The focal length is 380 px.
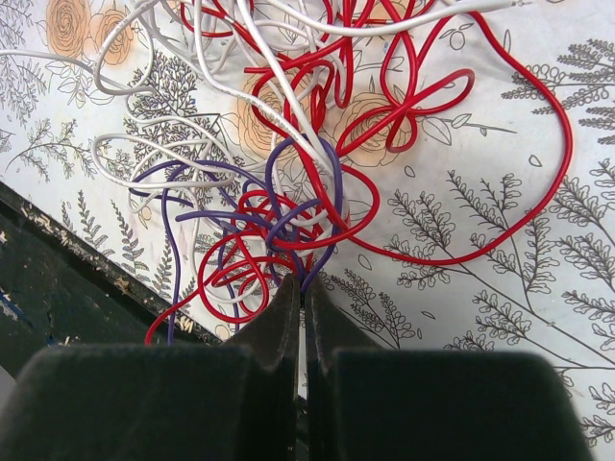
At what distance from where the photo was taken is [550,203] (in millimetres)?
112

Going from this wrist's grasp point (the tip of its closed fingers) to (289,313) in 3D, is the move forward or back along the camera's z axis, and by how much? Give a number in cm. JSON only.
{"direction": "back", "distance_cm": 4.8}

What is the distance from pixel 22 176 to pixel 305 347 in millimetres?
256

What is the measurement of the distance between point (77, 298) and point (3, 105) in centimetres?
13.6

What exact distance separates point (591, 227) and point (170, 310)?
17.3 centimetres

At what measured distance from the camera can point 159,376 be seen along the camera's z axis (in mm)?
33

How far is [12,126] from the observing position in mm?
244

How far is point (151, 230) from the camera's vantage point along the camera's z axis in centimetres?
19.4

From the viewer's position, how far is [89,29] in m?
0.197

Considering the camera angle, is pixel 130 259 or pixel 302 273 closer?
pixel 302 273

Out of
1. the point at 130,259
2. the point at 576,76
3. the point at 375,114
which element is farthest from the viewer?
the point at 130,259

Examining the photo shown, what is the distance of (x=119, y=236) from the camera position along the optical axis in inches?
8.14

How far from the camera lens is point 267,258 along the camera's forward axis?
14.6cm

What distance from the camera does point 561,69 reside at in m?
0.107

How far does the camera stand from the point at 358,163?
0.138 metres

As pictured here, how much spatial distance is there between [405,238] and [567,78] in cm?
6.6

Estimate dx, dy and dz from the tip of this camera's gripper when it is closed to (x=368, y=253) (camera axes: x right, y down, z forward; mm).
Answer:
(24, -12, -8)

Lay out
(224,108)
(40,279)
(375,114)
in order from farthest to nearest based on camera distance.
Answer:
(40,279) → (224,108) → (375,114)

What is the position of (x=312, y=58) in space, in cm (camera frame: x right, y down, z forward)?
(0.2, -5.9, 12.6)

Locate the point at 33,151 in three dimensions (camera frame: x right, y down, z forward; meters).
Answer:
(-0.174, -0.053, 0.236)

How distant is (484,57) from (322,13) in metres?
0.060

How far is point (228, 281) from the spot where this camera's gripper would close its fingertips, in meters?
0.039

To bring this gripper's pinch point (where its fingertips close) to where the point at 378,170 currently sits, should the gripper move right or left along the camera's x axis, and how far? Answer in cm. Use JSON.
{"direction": "right", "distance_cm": 2.7}

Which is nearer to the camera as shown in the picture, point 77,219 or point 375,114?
point 375,114

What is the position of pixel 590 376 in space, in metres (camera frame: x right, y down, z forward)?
(0.086, 0.043, 0.113)

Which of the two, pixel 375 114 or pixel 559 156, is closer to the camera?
pixel 559 156

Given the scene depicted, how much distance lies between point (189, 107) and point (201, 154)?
0.022 metres
